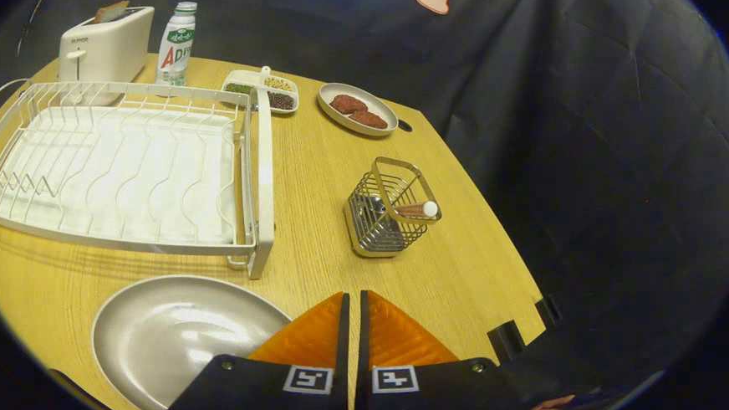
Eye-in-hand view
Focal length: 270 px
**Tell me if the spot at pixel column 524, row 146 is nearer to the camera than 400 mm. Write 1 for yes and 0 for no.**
0

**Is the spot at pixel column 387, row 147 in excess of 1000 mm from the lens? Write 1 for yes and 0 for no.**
0

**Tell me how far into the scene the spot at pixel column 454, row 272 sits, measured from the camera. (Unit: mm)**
392

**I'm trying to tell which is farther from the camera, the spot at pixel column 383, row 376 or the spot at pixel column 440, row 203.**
spot at pixel column 440, row 203

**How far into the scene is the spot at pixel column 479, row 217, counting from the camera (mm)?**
538

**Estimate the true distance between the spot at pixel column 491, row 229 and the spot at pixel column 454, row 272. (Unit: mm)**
199

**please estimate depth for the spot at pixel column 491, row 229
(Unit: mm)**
531

